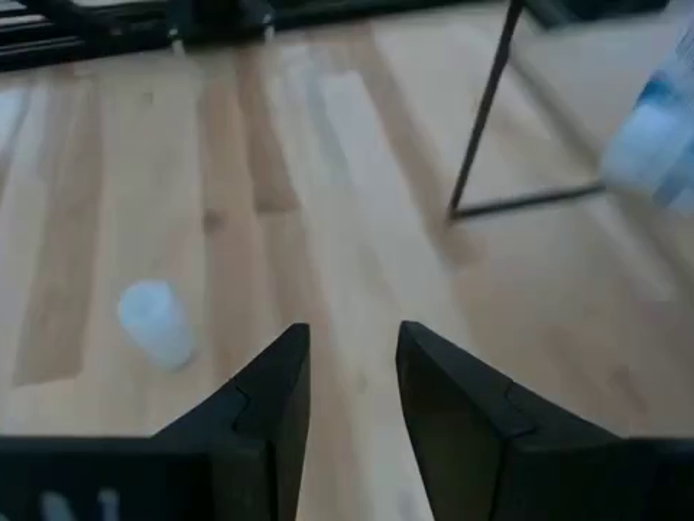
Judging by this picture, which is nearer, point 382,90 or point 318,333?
point 318,333

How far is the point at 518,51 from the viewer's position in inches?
10.37

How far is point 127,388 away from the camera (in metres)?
0.294

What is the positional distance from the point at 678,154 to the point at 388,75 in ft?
1.198

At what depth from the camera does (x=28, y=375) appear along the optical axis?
0.297m

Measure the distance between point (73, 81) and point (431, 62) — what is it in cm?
40.0

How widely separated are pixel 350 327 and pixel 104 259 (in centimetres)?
20.1

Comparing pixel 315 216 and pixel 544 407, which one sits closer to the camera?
pixel 544 407

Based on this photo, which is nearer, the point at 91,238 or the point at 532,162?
the point at 91,238

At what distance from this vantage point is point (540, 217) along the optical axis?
0.388 meters

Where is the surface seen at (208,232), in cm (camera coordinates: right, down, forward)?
(-11.3, -2.3, 37.4)

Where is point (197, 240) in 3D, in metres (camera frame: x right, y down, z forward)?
(-0.120, -0.016, 0.368)

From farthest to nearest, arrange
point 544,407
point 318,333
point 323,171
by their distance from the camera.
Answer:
point 323,171, point 318,333, point 544,407

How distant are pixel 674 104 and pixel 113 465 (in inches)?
9.14

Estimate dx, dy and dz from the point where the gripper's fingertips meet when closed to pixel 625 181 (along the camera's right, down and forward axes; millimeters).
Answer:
(113, -52, 93)

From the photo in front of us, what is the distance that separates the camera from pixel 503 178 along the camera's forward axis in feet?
1.362

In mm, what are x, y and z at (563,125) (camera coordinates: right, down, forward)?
(104, -65, 235)

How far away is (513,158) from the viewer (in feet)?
1.412

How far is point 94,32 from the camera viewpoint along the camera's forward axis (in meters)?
0.522

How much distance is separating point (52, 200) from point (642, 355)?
0.472 m

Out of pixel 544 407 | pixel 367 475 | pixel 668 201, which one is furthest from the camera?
pixel 367 475

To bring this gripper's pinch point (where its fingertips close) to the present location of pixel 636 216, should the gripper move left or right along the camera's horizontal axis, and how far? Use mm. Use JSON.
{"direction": "right", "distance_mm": 115}

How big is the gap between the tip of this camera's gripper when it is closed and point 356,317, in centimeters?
22.1

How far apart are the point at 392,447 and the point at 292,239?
0.565ft

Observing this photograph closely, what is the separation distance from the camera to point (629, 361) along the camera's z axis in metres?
0.316

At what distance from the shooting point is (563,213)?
0.392 m

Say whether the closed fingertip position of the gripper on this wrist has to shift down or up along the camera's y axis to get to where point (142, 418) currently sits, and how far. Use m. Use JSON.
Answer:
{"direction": "down", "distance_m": 0.080}
